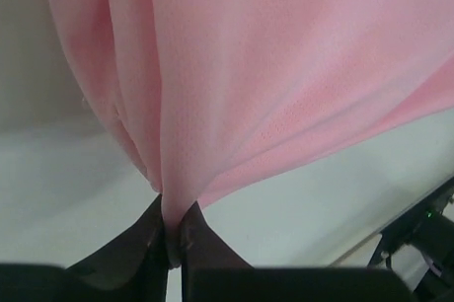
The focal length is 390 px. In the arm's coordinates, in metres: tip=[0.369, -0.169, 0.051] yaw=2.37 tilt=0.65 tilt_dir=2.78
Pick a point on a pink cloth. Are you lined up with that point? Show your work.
Pink cloth: at (241, 44)
Where the gripper would land if lowered straight down: (127, 144)
Error right in the image: about 0.023 m
Error up in the image: about 0.056 m
Image right, in the arm's axes = (cos(yaw), sin(yaw)) = (cos(2.37), sin(2.37)) = (-0.717, 0.697)
Image up, in the arm's axes = (-sin(yaw), cos(yaw)) = (-0.697, -0.717)
Move = error right * image right + error up * image up = 0.023 * (-0.717, 0.697) + 0.056 * (-0.697, -0.717) = (-0.056, -0.024) m
Target = tip + move = (0.369, -0.169) + (-0.056, -0.024) = (0.313, -0.193) m
Distance to move = sqrt((-0.056)^2 + (-0.024)^2) = 0.061 m
Lined up (within 0.02 m)? 0.061 >= 0.02, so no
